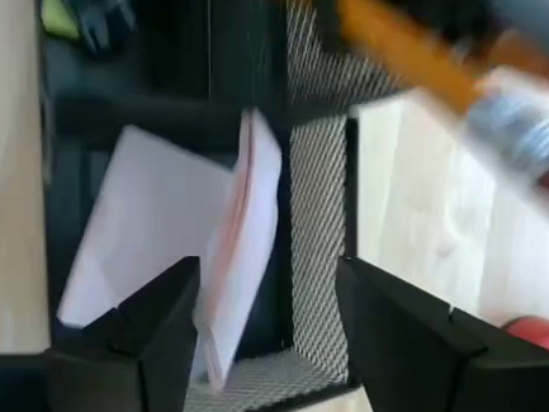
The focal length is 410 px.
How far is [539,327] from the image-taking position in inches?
11.19

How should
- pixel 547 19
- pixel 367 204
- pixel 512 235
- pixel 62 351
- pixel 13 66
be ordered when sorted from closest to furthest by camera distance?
pixel 62 351, pixel 547 19, pixel 13 66, pixel 367 204, pixel 512 235

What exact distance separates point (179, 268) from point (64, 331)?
0.260 ft

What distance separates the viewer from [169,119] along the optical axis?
6.07 inches

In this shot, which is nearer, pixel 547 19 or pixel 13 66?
pixel 547 19

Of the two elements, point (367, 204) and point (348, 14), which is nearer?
point (348, 14)

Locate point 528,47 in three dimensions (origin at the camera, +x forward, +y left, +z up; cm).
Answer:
(8.5, -4.9, 3.1)

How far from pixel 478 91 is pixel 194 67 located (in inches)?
4.19

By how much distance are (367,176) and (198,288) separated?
14.6cm

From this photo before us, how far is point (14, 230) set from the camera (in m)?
0.135

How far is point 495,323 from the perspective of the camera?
0.912 ft

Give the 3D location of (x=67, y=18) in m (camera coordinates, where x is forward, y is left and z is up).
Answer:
(0.138, 0.074, 0.067)

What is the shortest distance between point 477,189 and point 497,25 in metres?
0.200

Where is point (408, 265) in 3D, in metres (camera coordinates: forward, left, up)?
(0.237, -0.073, -0.033)

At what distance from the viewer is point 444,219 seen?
0.828ft

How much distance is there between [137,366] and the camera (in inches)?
2.20

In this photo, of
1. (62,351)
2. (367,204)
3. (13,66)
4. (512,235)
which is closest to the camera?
(62,351)

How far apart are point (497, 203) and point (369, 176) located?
110mm

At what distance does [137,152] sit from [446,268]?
19.3 centimetres

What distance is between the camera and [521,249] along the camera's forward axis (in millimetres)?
293

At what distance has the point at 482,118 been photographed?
0.084 m

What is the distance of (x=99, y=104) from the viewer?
5.80 inches

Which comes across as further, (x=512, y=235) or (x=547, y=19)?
(x=512, y=235)
